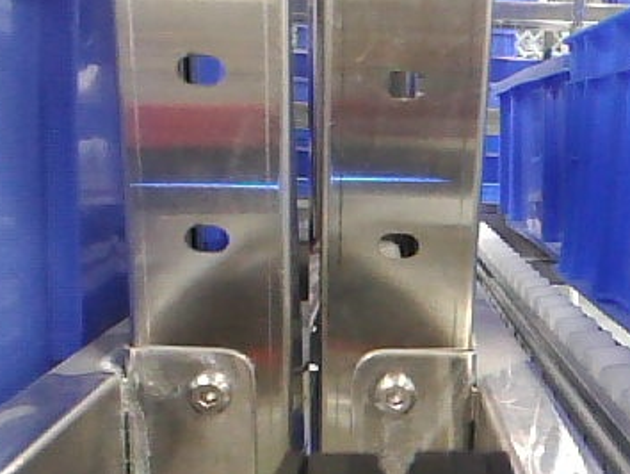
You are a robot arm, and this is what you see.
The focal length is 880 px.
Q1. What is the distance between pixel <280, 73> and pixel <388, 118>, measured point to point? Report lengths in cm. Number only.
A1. 3.3

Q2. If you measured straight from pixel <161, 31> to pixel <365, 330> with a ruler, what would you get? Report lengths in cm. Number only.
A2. 10.3

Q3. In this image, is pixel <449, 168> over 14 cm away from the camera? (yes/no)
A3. yes

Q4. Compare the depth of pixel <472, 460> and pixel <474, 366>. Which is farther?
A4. pixel <474, 366>

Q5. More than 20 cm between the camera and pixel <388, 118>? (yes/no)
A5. yes

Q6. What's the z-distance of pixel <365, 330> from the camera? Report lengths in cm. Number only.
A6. 26.6

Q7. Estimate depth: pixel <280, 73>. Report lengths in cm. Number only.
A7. 24.7

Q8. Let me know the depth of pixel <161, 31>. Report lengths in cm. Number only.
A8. 24.0

